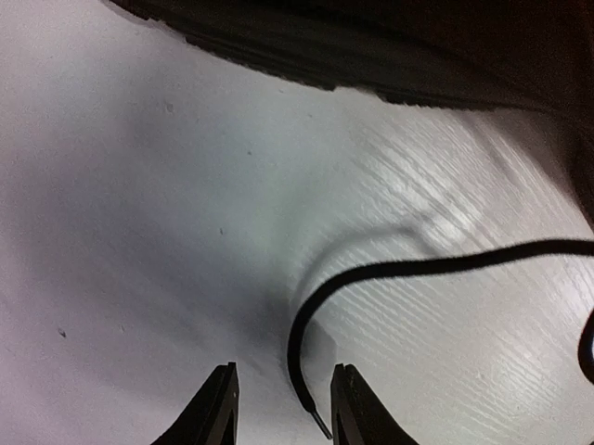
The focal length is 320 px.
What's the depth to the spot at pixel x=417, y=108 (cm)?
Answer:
8.1
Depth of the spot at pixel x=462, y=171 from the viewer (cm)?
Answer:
8.4
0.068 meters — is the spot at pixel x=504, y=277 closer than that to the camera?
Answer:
Nope.
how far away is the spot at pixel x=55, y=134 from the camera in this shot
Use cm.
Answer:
8.9
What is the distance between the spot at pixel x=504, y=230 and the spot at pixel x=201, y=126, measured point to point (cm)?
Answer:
10.0
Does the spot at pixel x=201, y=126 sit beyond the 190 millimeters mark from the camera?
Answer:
Nope.
